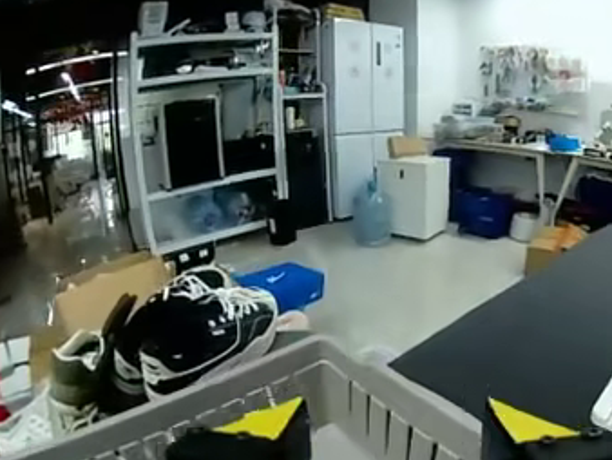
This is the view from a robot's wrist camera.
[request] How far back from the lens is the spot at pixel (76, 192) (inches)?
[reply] 160.8 inches
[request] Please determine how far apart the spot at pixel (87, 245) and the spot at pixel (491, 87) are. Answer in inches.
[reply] 174.8 inches
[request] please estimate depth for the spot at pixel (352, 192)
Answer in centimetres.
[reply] 350.5 centimetres
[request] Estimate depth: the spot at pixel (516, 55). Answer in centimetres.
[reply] 301.1 centimetres
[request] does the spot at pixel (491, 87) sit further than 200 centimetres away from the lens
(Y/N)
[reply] Y
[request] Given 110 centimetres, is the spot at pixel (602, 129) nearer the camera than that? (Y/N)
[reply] N
